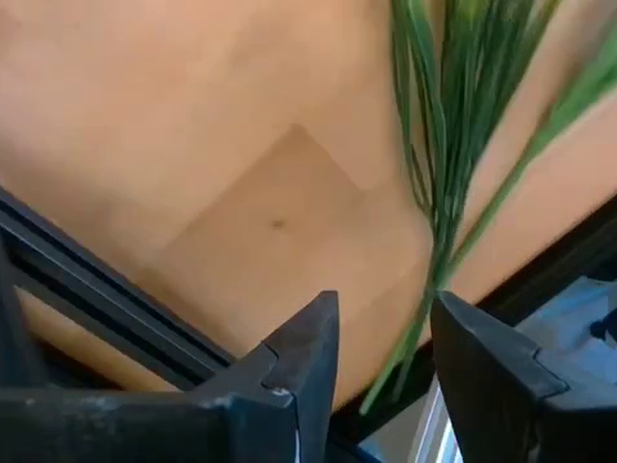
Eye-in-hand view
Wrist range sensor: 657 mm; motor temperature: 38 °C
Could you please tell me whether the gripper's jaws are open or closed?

Open, with a gap between

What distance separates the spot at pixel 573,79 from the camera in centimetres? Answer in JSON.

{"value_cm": 19.4}

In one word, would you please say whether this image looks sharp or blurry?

Blurry

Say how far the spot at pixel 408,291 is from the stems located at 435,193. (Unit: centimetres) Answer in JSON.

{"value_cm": 6.3}

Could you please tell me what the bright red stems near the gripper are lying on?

The stems are actually green, and they are lying over a tan, wood-like surface.

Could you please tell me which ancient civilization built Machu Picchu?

Machu Picchu was built by the Inca civilization in the 15th century.

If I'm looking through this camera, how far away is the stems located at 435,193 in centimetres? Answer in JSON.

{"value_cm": 21.0}

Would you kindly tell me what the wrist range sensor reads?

The wrist range sensor reads 657 mm.

